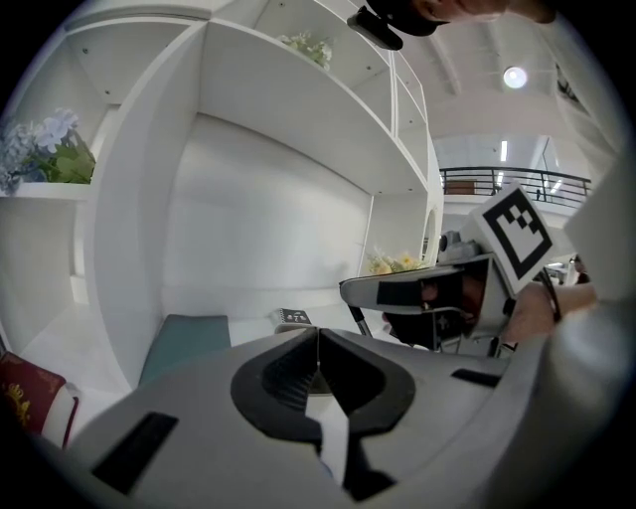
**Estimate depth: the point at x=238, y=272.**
37.0cm

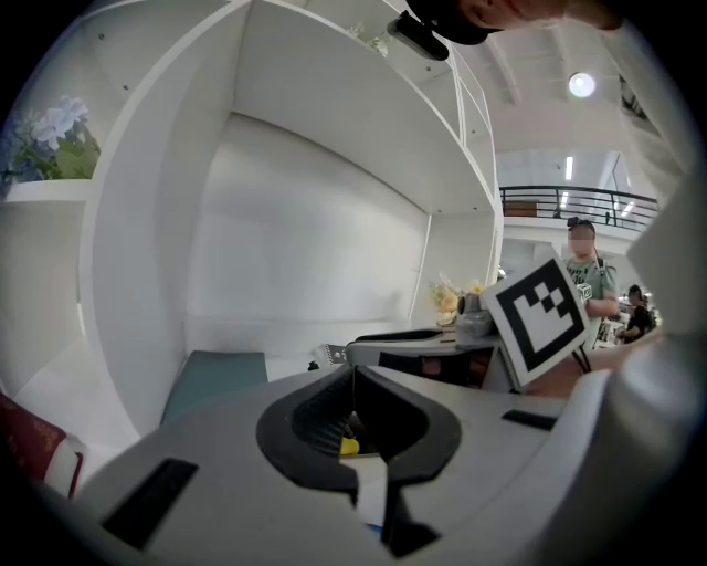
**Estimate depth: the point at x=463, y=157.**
25.8cm

